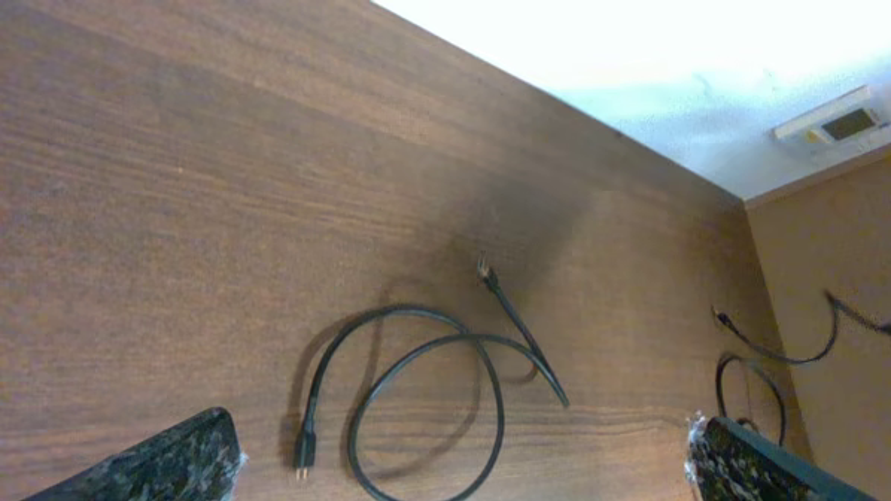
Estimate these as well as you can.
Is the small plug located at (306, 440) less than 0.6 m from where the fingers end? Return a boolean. true
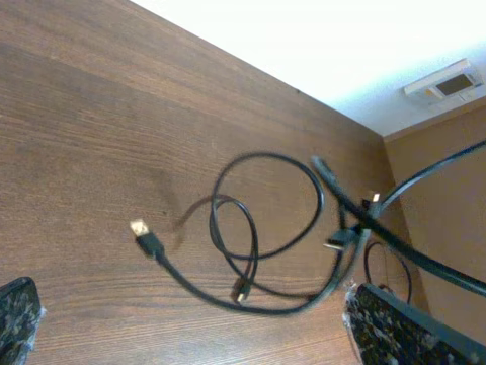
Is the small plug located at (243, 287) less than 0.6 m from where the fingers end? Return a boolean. true
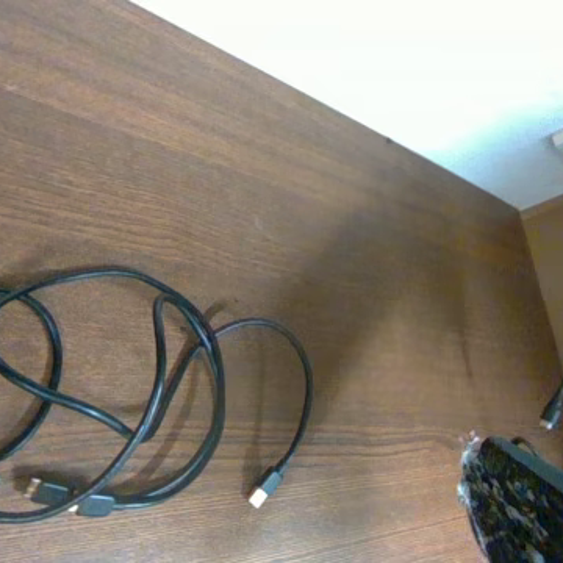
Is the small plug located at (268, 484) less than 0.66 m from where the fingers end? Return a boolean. true
